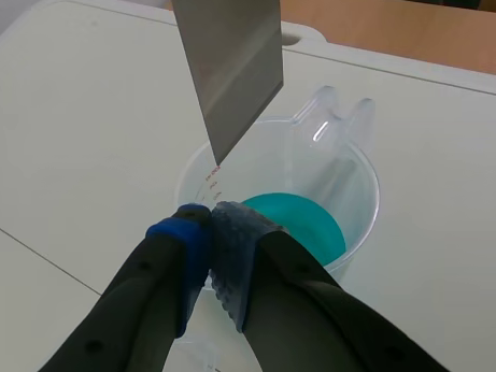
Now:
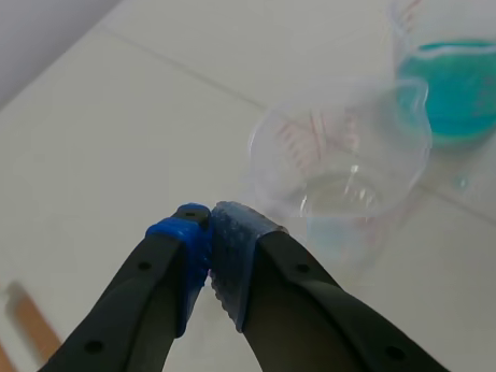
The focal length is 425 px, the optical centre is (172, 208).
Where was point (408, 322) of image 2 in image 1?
out of view
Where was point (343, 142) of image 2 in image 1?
hidden
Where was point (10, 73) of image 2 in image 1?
out of view
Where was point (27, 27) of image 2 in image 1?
out of view
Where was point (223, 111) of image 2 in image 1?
[33, 277]
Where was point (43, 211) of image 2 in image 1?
out of view
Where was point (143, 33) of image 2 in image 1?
out of view
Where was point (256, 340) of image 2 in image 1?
on the gripper
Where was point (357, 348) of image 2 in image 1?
on the gripper
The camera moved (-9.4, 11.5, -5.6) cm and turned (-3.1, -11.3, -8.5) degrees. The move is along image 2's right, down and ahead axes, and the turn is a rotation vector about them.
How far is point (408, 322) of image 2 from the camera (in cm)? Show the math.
Match in image 1: out of view, so can't triangulate
Depth ~ 25.6 cm
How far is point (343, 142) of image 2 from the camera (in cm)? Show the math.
Match in image 1: hidden, so can't triangulate
Depth ~ 33.3 cm
